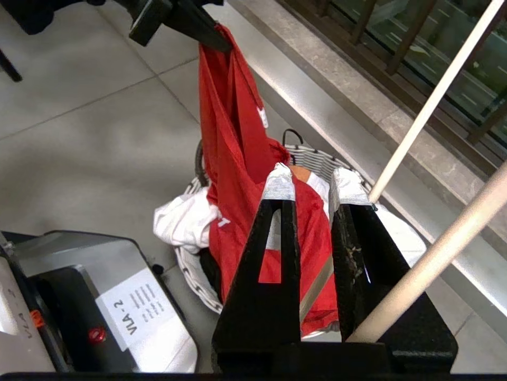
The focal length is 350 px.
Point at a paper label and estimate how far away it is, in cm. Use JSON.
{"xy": [134, 306], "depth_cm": 58.1}
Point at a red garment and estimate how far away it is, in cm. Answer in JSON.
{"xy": [242, 155], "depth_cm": 42.5}
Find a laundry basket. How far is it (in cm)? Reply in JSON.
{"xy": [308, 157], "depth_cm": 69.8}
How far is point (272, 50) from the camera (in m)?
1.02
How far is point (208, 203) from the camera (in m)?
0.58
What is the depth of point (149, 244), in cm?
87.5
